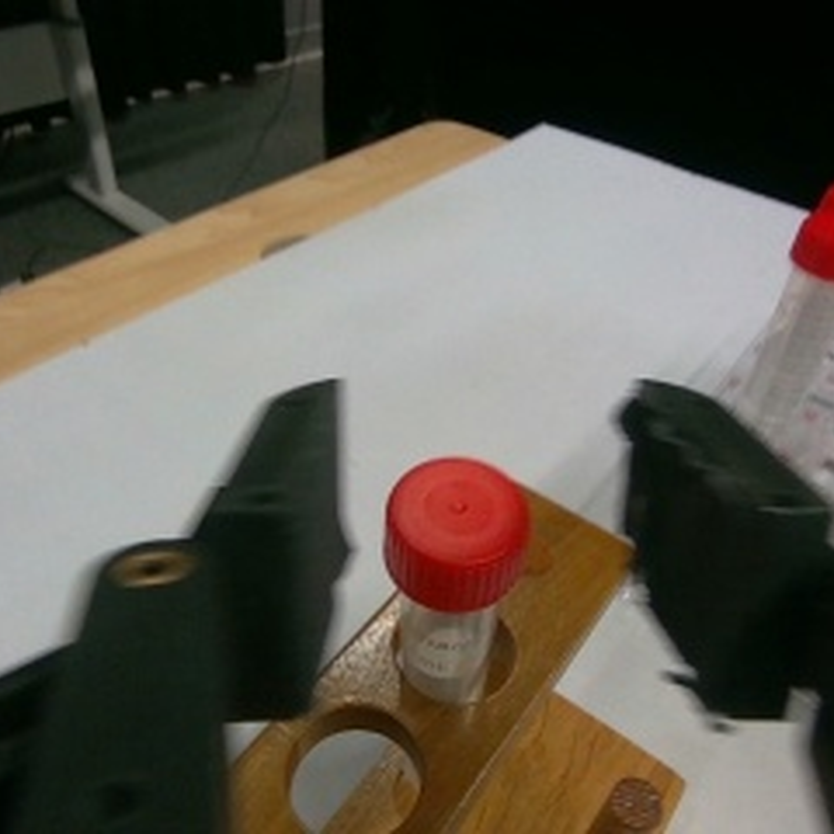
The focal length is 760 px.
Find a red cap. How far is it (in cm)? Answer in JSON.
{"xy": [456, 505], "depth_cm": 10.7}
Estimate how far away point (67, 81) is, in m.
1.539
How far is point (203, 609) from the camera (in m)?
0.064
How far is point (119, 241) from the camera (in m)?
1.604
